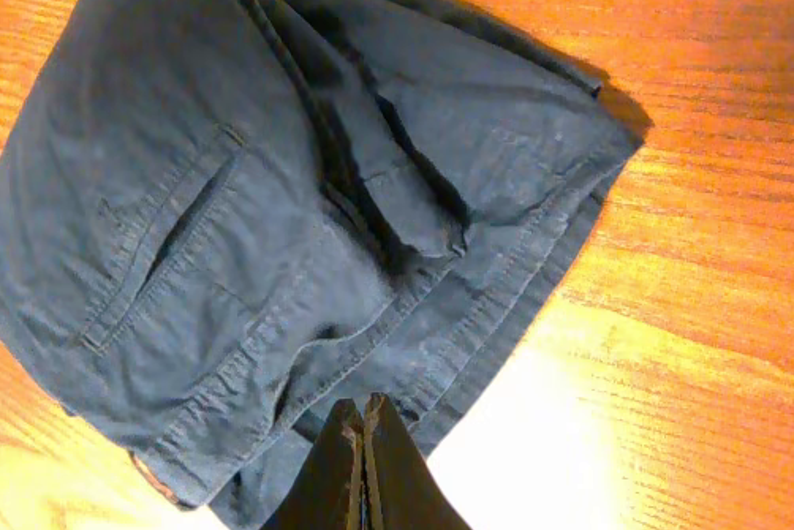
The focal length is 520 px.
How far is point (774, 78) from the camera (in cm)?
18.6
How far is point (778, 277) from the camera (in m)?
0.187
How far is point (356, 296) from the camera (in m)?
0.224
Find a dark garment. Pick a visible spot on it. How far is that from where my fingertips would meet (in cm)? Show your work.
Where the fingertips would meet: pixel (357, 438), depth ~ 9.5 cm
Dark garment: pixel (309, 166), depth ~ 21.8 cm
Ahead = object depth - fingertip depth = 21.8 - 9.5 = 12.3 cm
Right of the fingertips ~ -2.1 cm
Down from the fingertips ~ -7.0 cm
Total distance = sqrt(ahead**2 + right**2 + down**2) = sqrt(12.3**2 + (-2.1)**2 + (-7.0)**2) = 14.3 cm
